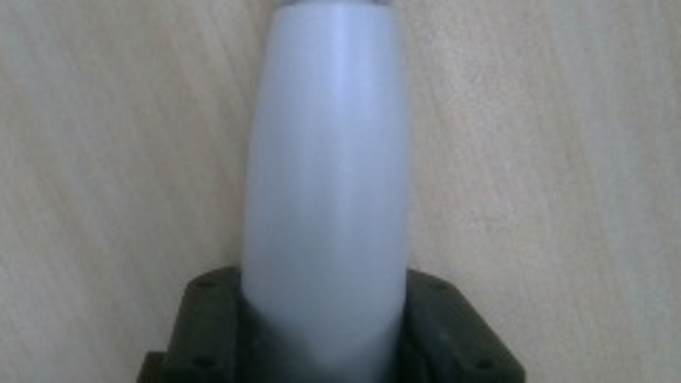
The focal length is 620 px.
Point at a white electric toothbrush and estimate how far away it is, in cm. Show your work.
Pixel: (324, 219)
Endpoints: (242, 272), (403, 278)
Size in the image = sqrt((403 - 242)**2 + (278 - 272)**2) = 161 px
Physical size ~ 2.1 cm
Depth = focal length * physical size / size in the image = 620 * 2.1 / 161 = 8.1 cm
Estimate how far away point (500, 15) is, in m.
0.096
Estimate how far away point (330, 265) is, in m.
0.076
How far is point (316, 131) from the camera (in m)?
0.074
